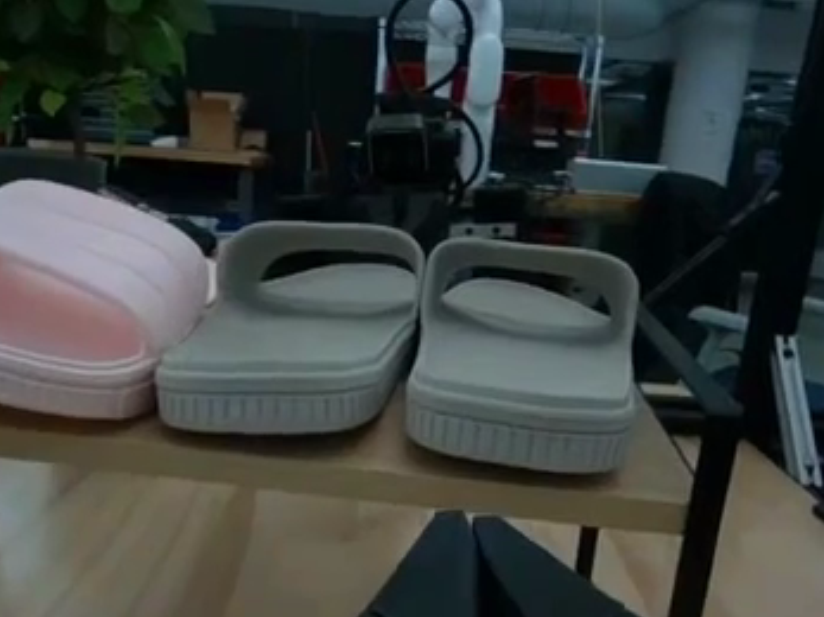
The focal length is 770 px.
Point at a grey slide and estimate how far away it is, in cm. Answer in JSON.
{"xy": [521, 385], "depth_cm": 26.0}
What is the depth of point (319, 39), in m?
4.865
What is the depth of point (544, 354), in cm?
30.6
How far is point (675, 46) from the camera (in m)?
4.450
